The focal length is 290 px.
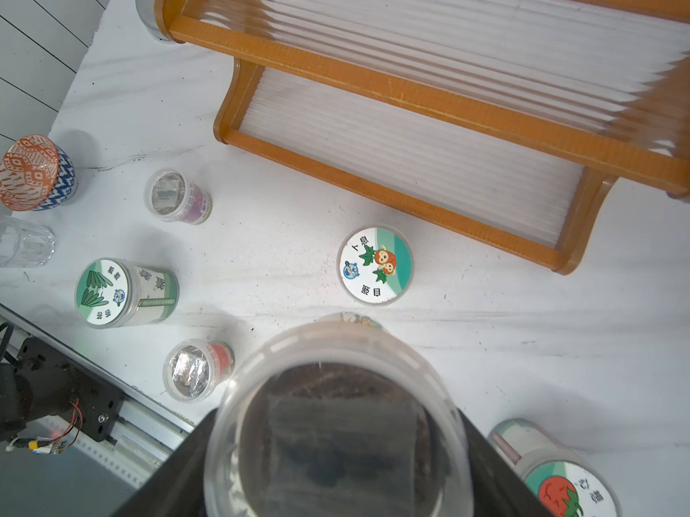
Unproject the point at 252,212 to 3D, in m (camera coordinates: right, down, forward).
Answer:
(-0.138, -0.064, 0.425)

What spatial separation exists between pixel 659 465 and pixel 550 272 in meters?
0.215

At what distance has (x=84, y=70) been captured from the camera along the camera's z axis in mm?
502

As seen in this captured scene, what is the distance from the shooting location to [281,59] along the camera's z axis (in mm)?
273

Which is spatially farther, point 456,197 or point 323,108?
point 323,108

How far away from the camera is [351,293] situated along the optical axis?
30.7 cm

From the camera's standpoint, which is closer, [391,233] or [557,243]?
[391,233]

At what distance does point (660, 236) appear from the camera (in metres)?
0.353

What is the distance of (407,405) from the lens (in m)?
0.067

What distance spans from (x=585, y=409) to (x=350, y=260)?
314 millimetres

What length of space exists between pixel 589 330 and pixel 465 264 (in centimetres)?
15.3

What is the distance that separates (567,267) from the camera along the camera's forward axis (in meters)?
0.335

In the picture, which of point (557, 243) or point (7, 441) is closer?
point (557, 243)

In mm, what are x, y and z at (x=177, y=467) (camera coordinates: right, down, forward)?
(-35, 40, 58)

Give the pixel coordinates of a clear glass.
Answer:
[8, 244]

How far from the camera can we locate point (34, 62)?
49.3 centimetres

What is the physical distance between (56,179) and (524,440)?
2.244 ft

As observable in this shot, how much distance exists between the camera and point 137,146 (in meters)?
0.467
